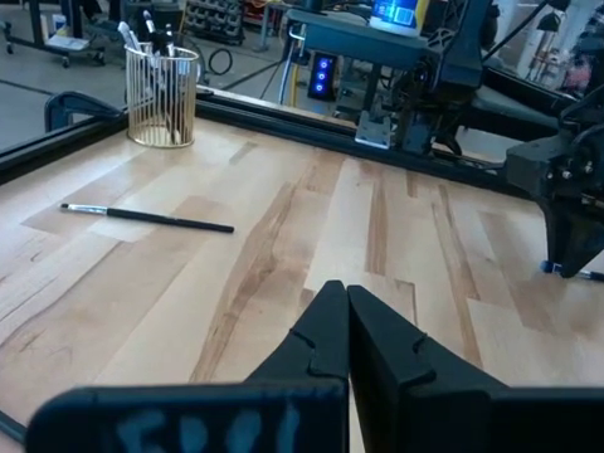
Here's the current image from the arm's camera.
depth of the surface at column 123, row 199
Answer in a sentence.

The depth is 36.8 cm.

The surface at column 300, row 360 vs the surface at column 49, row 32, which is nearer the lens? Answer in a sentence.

It's the surface at column 300, row 360.

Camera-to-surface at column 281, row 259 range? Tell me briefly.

Somewhere near 33.4 cm.

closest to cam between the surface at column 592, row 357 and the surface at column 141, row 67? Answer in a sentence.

The surface at column 592, row 357 is closer to the camera.

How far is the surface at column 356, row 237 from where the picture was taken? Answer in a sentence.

The surface at column 356, row 237 sits about 38.7 cm away.

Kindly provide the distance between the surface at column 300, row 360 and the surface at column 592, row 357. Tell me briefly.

Roughly 32.7 cm in a straight line.

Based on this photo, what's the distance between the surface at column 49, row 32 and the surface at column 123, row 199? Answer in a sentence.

My estimate is 421.5 cm.

